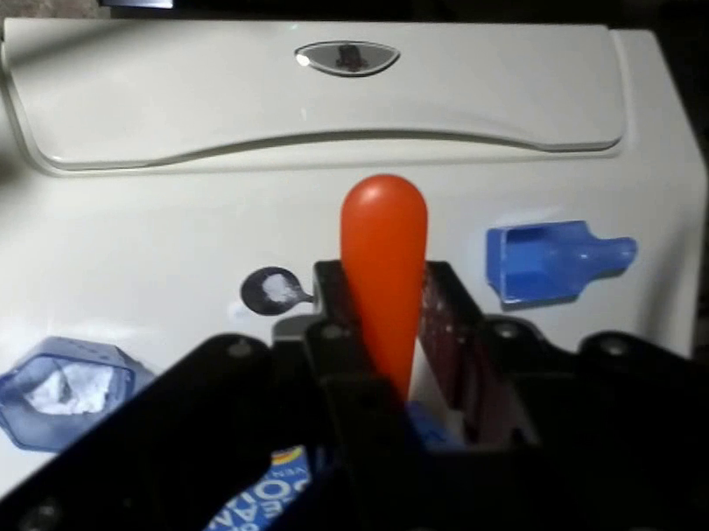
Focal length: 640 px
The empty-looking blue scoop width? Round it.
approximately 7 centimeters
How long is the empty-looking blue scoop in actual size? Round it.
approximately 12 centimeters
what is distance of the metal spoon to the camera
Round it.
approximately 51 centimeters
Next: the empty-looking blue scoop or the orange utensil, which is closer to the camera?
the orange utensil
